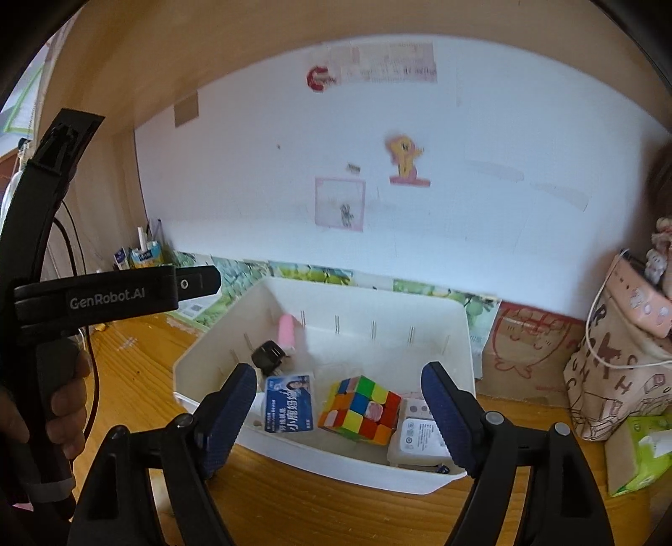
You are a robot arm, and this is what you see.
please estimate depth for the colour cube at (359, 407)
0.220 metres.
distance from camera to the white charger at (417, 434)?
0.179 metres.
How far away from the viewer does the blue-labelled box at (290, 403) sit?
0.267 metres.
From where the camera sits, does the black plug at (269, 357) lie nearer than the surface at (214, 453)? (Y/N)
N.
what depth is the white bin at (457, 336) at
0.308 metres.
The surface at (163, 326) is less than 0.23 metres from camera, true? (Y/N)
N.
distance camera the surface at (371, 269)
0.364 metres.
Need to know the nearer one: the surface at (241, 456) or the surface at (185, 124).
The surface at (241, 456).
